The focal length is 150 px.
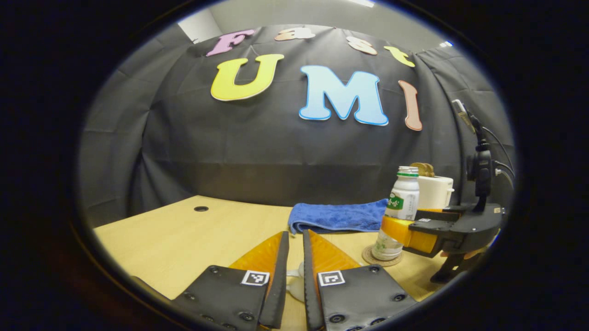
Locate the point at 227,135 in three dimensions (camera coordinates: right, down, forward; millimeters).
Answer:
(-284, -153, 557)

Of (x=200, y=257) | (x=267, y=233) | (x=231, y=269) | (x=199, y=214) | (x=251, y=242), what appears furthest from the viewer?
(x=199, y=214)

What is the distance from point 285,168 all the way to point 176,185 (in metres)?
0.604

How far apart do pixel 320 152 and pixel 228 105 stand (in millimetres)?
463

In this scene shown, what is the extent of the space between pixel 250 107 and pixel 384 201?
67.5cm

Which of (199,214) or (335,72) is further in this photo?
(335,72)

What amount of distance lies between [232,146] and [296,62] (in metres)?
0.561

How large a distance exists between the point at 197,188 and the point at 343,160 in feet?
2.272

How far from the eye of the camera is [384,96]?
50.0cm

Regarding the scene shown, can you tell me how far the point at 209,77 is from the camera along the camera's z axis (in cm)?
53.0

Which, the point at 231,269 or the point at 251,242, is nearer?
the point at 231,269

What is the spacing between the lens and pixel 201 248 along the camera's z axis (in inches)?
8.70

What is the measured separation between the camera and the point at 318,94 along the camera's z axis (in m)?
0.540

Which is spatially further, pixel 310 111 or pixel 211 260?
pixel 310 111

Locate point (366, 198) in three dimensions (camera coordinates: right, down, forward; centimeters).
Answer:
(30.6, 15.0, 55.3)

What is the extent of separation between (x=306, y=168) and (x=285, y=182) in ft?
0.337

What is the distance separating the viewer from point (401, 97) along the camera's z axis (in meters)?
0.485

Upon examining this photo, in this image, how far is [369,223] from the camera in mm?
345

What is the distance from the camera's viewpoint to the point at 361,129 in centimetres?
53.4

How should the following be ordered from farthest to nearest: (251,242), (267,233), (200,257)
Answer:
(267,233) → (251,242) → (200,257)

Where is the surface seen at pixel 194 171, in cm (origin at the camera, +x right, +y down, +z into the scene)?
(-47.4, 2.1, 57.6)

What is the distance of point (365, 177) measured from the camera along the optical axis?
0.547 m

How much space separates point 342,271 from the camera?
0.204 ft
